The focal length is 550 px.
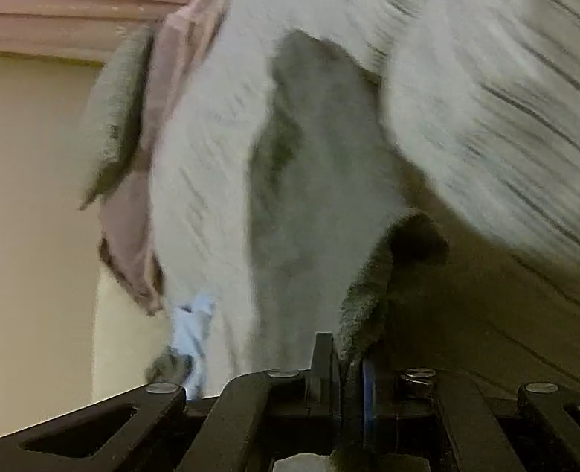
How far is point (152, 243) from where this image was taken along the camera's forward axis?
1.285 metres

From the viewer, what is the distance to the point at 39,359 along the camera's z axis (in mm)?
1453

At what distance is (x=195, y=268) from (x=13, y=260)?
3.269 ft

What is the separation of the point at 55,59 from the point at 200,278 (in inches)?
76.14

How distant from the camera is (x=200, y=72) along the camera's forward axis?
1184mm

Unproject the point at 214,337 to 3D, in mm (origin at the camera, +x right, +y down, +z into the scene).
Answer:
(-126, 167, 894)

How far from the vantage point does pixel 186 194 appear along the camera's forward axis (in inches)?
36.31

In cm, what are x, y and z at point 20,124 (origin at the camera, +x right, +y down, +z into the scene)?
(-114.5, -44.7, 209.6)

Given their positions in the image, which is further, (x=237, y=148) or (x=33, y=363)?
(x=33, y=363)

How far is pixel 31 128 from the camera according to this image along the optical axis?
2.104m

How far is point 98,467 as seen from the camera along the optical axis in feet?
0.216

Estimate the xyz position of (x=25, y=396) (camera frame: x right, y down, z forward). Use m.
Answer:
(-0.742, 0.445, 1.366)

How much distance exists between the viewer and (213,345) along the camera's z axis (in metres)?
0.891

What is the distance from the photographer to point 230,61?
0.937 meters

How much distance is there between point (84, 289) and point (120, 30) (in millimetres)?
1183

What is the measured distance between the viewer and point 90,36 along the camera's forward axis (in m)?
2.197

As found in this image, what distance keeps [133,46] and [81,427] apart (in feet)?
4.836

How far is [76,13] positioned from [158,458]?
7.930ft

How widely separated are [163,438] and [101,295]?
5.192 ft

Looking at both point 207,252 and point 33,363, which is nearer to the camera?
point 207,252
